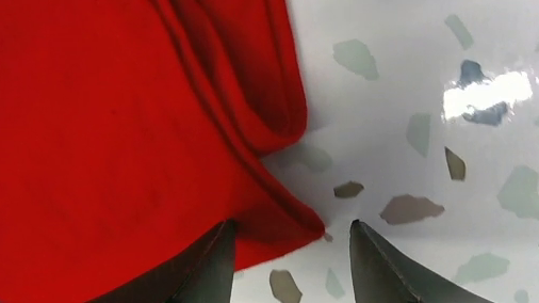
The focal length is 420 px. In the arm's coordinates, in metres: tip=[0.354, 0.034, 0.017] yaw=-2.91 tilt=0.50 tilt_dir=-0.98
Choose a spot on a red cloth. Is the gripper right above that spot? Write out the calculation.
Red cloth: at (124, 81)
Spot straight below the gripper: (292, 227)
Offset right in the image ≈ -0.056 m
Offset up in the image ≈ 0.051 m
Image right, in the arm's axes = (cos(yaw), sin(yaw)) = (cos(-2.91), sin(-2.91)) = (-0.973, -0.230)
Image up, in the arm's axes = (-sin(yaw), cos(yaw)) = (0.230, -0.973)
Move = offset right * image right + offset up * image up = -0.056 * (-0.973, -0.230) + 0.051 * (0.230, -0.973) = (0.066, -0.037) m
Target = tip + move = (0.354, 0.034) + (0.066, -0.037) = (0.420, -0.003) m
Length of the move = sqrt(0.066^2 + (-0.037)^2) = 0.076 m
Lined up (within 0.02 m)? 0.076 >= 0.02, so no
